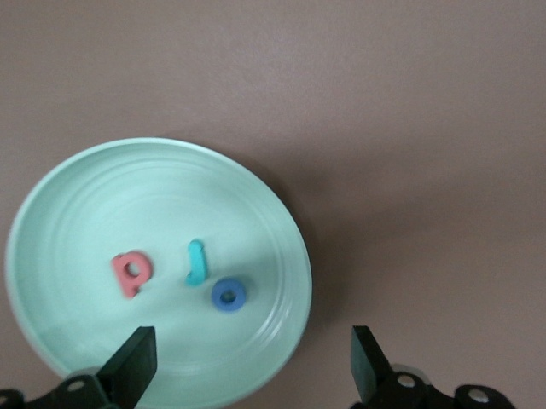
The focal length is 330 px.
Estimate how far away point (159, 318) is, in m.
0.24
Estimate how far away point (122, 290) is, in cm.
23.2
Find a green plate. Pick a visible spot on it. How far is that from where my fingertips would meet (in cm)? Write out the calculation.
Where the fingertips would meet: pixel (254, 333), depth ≈ 16.4 cm
Green plate: pixel (68, 197), depth ≈ 21.1 cm
Forward = object depth - fingertip depth = 21.1 - 16.4 = 4.7 cm
Right of the fingertips ≈ -12.3 cm
Down from the fingertips ≈ -6.9 cm
Straight-line distance = √(forward² + right² + down²) = √(4.7² + (-12.3)² + (-6.9)²) = 14.9 cm
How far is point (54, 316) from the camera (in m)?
0.23
